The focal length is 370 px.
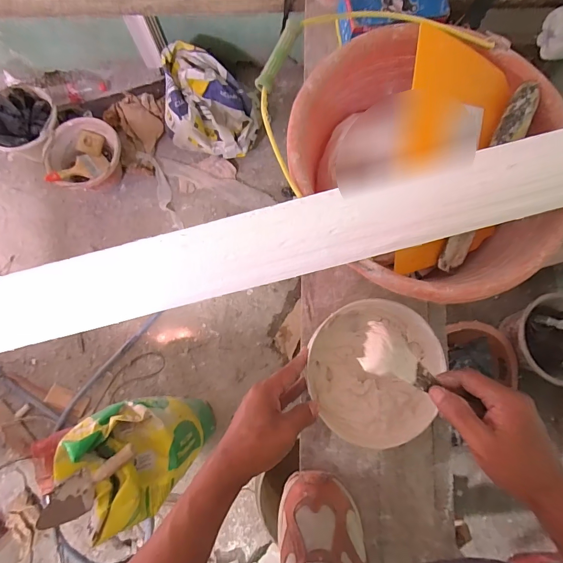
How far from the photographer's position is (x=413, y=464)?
504 mm

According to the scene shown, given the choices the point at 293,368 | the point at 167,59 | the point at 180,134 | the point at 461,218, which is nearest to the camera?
the point at 461,218

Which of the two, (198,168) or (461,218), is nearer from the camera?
(461,218)

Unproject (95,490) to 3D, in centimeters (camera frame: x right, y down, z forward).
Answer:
(-45.2, 50.9, 89.2)

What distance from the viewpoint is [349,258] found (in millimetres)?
335

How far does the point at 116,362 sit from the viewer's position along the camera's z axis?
4.163 ft

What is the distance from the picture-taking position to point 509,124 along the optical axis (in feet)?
1.21

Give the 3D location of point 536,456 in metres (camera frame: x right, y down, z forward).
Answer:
(0.226, 0.156, 0.326)

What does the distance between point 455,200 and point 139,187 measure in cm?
129.6

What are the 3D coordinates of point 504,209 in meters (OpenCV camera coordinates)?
(0.202, -0.066, 0.332)

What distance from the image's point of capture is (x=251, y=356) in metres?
1.30

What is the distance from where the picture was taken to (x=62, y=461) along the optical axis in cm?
86.9

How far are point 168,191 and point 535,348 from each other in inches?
53.90

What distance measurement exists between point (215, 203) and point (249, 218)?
1127mm

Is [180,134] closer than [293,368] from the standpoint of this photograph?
No

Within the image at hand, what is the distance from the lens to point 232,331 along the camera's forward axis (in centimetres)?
131.8

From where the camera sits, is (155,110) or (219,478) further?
(155,110)

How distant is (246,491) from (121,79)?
1.63 metres

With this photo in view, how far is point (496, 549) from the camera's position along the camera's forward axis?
4.006 ft

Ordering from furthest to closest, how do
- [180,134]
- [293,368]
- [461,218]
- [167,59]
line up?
1. [180,134]
2. [167,59]
3. [293,368]
4. [461,218]

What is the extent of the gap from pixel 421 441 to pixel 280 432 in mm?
243

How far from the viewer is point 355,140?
1.392 ft

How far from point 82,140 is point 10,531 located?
126.0cm
